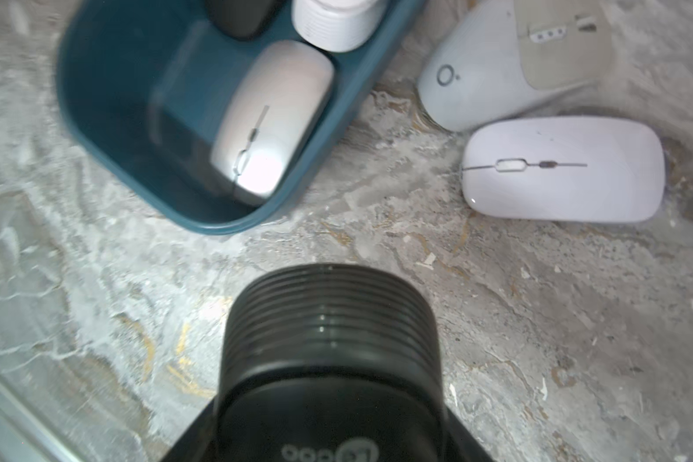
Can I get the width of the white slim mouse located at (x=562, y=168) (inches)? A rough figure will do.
approx. 2 inches
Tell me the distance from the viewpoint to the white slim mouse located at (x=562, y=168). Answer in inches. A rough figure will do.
approx. 7 inches
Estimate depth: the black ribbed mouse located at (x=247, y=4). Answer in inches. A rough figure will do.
approx. 8 inches
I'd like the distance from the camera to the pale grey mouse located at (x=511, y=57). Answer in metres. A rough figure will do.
approx. 0.17 metres
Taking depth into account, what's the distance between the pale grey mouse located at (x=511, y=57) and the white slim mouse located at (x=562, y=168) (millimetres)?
approx. 66 millimetres
